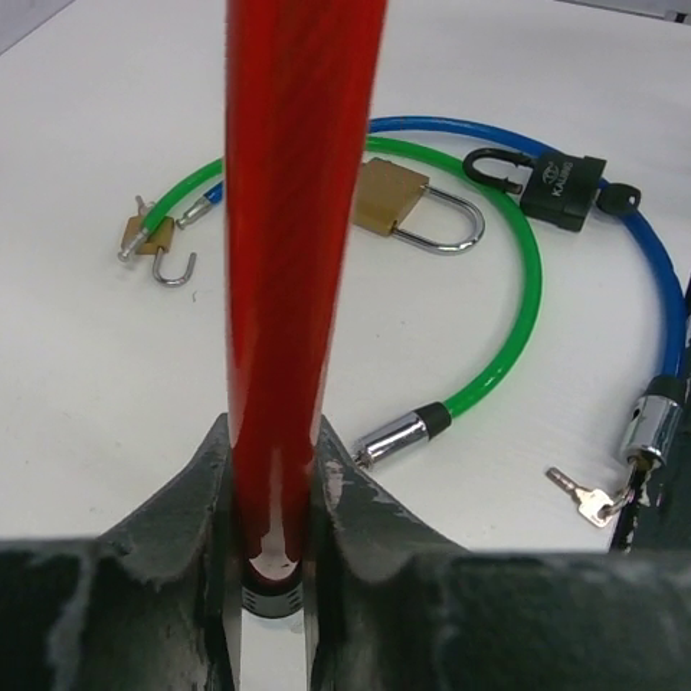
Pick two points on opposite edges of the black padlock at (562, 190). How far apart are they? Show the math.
Physical size ≈ 12.4 cm
Edges: (466, 174), (637, 203)
Apparent size = sqrt((637 - 466)^2 + (203 - 174)^2) = 173 px
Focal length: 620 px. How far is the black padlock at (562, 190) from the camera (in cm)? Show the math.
Depth = focal length * physical size / apparent size = 620 * 12.4 / 173 = 44.4 cm
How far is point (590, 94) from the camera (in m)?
0.556
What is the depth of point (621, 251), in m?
0.451
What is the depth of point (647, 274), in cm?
43.8
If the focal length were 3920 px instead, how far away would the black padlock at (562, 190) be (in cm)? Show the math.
Depth = focal length * physical size / apparent size = 3920 * 12.4 / 173 = 281.0 cm
